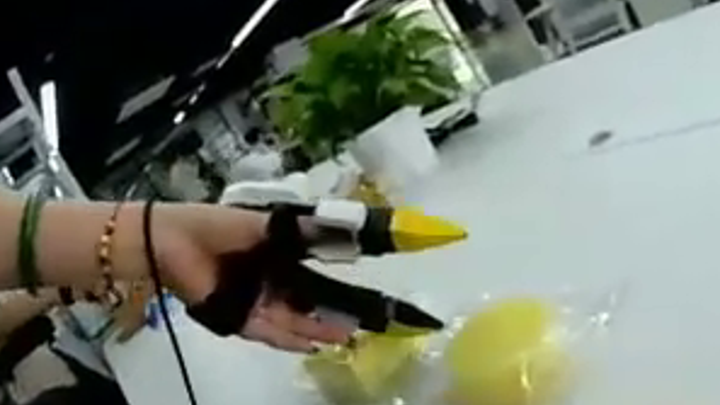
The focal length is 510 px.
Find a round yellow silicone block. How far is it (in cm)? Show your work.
Pixel: (507, 360)
Endpoints: (449, 375), (565, 348)
Span in pixels = √((565 - 449)² + (375 - 348)²) = 119 px
Actual span ≈ 7.4 cm
Depth = focal length × actual span / span in pixels = 510 × 7.4 / 119 = 31.7 cm
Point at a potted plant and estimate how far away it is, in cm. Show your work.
Pixel: (379, 71)
Endpoints: (311, 43), (425, 134)
Span in pixels = √((425 - 311)² + (134 - 43)²) = 146 px
Actual span ≈ 27.3 cm
Depth = focal length × actual span / span in pixels = 510 × 27.3 / 146 = 95.4 cm
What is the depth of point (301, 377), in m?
0.505
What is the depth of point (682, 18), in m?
0.938
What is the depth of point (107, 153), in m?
5.285
